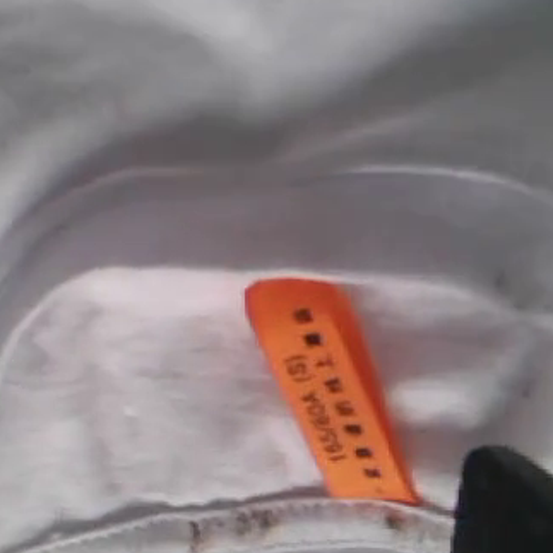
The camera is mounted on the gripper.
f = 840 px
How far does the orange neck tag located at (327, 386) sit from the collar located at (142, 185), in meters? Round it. approximately 0.05 metres
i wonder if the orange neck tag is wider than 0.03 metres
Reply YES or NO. NO
